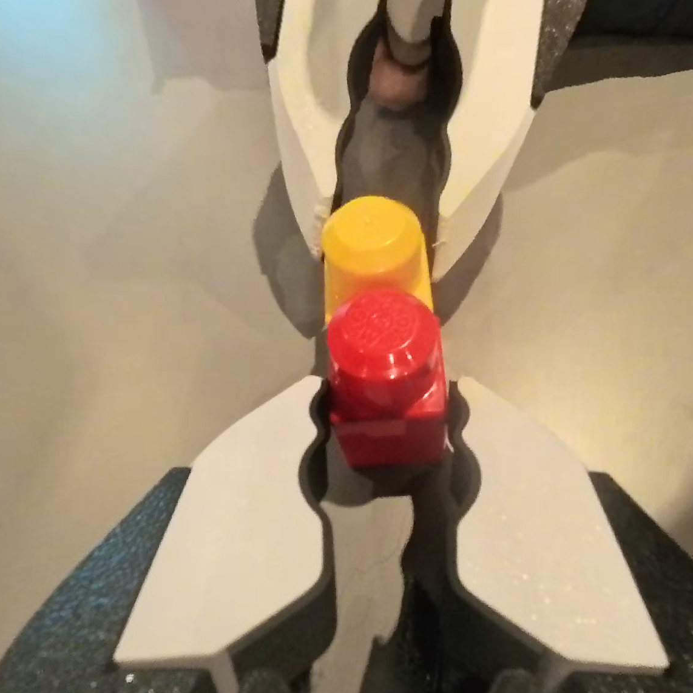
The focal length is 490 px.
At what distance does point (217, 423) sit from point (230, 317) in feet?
0.150

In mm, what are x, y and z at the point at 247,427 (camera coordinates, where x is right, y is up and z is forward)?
(-21, -19, 106)

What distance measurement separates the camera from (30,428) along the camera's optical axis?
18.5 cm

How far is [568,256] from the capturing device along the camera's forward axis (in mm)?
193

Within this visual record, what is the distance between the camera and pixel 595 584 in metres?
0.065

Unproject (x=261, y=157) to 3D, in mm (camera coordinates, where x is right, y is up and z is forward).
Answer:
(-38, 85, 248)

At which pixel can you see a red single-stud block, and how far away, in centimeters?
(386, 424), 12.6 centimeters

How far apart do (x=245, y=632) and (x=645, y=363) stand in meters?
0.159

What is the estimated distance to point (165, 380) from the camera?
7.40 inches

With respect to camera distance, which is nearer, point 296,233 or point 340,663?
point 340,663

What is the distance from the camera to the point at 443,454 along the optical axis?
0.145 metres

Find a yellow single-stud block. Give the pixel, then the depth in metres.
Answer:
(373, 254), 0.131 metres

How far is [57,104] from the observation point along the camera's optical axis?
292 millimetres

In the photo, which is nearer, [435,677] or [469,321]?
[435,677]

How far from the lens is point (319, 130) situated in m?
0.155

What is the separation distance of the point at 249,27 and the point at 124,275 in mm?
176

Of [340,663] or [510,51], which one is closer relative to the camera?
[340,663]

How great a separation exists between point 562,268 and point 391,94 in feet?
0.328

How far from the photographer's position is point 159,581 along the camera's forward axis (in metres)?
0.070
